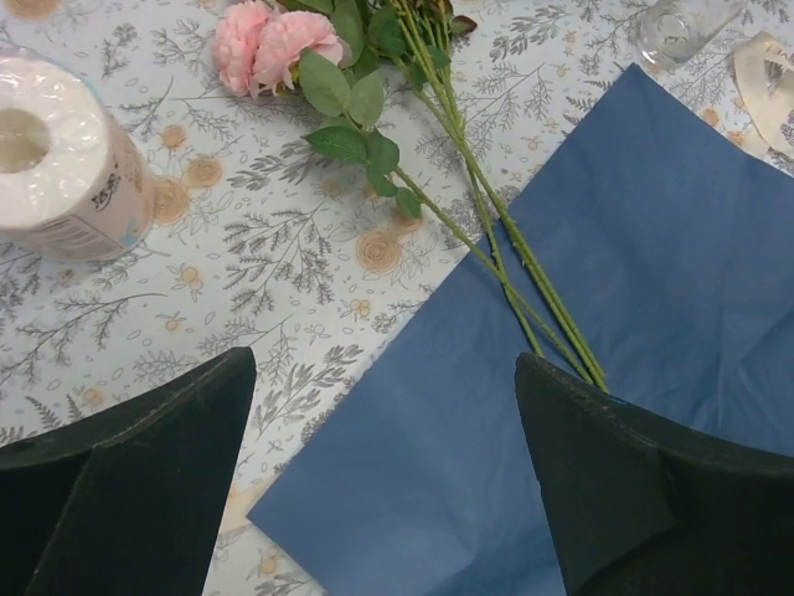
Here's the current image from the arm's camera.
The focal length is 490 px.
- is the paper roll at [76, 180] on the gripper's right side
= no
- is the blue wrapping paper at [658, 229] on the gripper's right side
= yes
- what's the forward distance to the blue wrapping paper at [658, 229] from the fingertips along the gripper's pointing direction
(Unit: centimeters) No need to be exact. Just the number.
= 28
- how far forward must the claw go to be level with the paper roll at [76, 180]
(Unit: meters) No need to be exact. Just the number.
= 0.15
